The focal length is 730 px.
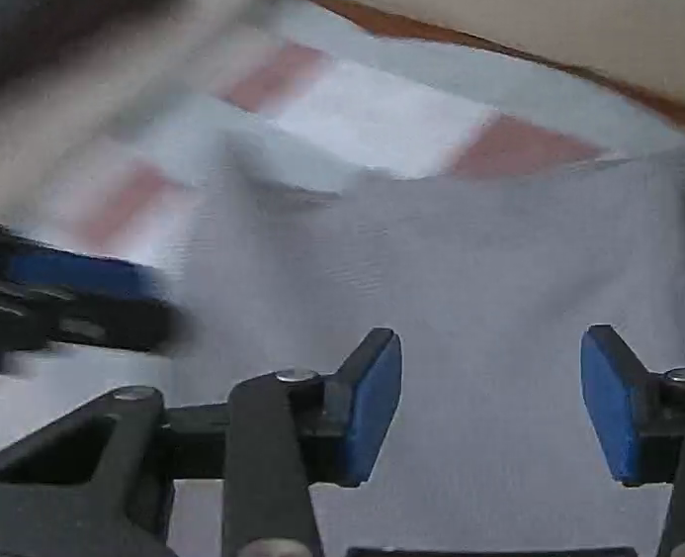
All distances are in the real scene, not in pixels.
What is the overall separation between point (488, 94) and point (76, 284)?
23.3cm

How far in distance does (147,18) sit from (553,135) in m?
0.302

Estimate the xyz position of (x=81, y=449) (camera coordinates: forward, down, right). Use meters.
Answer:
(0.091, 0.023, -0.035)

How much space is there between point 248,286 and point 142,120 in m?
0.215

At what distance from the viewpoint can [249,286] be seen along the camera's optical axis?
34.9cm

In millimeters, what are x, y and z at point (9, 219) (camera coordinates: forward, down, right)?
(486, -34, -239)

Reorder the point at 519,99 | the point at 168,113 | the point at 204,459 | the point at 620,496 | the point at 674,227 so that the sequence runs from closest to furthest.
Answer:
the point at 204,459
the point at 620,496
the point at 674,227
the point at 519,99
the point at 168,113

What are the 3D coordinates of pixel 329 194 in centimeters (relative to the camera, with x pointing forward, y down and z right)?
(37.1, -4.2, -0.7)

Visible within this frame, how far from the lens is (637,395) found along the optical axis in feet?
0.318

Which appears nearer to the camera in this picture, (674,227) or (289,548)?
(289,548)

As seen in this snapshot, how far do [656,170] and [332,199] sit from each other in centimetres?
15.8

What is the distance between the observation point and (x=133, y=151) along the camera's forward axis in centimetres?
48.0

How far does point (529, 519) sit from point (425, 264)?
0.127 meters

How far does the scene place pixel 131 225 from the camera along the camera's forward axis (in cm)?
42.9

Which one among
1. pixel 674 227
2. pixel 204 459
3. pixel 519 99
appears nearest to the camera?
pixel 204 459

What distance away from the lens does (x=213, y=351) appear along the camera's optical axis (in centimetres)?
33.1

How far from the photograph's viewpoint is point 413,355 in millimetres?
287

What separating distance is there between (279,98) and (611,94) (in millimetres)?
208

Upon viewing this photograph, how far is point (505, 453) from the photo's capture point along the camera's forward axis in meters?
0.244

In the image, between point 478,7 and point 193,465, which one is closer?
point 193,465

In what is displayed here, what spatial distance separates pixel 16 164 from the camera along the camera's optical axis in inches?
18.61

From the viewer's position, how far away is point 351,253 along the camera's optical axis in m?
0.338
